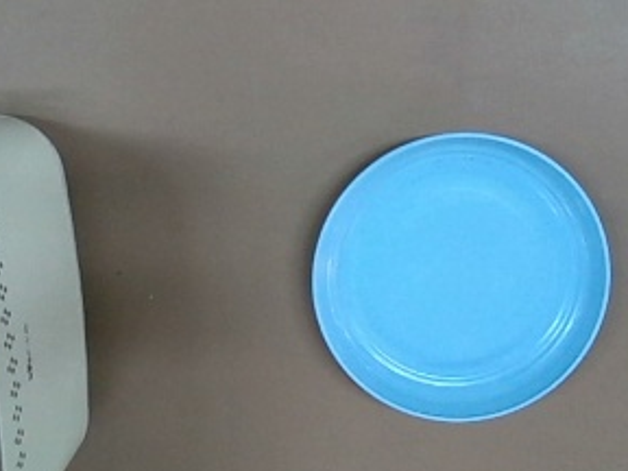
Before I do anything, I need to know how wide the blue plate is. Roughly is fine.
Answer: 20 cm.
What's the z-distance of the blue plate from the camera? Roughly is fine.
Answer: 57 cm.
